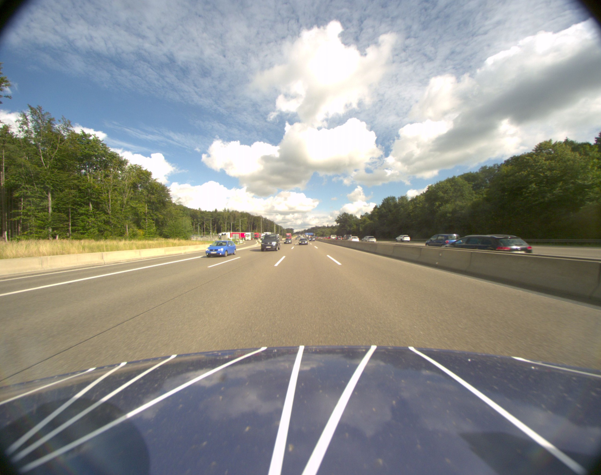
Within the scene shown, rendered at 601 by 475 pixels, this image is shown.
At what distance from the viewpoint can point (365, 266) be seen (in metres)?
11.2

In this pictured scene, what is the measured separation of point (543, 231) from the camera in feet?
101

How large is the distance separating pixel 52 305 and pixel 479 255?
48.6 feet

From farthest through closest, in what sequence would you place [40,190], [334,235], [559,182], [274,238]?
[334,235], [40,190], [559,182], [274,238]

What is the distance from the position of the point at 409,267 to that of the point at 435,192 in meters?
53.3

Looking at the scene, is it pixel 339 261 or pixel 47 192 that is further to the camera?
pixel 47 192

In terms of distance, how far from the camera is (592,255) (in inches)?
563

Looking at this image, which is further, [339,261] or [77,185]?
[77,185]

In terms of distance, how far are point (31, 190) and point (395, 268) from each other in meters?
58.5

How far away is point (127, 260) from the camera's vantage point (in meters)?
17.1

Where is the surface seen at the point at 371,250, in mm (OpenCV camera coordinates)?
(6607, 1254, 19634)

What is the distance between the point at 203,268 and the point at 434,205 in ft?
203

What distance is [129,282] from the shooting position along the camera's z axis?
343 inches

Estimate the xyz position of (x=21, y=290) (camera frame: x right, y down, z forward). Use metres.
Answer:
(-10.19, 1.94, 7.86)

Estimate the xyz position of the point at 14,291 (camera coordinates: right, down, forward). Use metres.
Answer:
(-10.24, 1.93, 7.70)

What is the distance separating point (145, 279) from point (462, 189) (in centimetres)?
6701

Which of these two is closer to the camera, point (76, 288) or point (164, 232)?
point (76, 288)

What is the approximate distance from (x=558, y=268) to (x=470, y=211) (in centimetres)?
4643

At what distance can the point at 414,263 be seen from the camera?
1178 centimetres

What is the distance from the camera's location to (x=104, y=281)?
9.08 m

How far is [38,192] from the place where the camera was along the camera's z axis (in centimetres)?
3771

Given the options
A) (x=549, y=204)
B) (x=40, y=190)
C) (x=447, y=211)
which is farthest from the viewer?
(x=447, y=211)

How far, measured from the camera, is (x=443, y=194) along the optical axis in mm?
51040
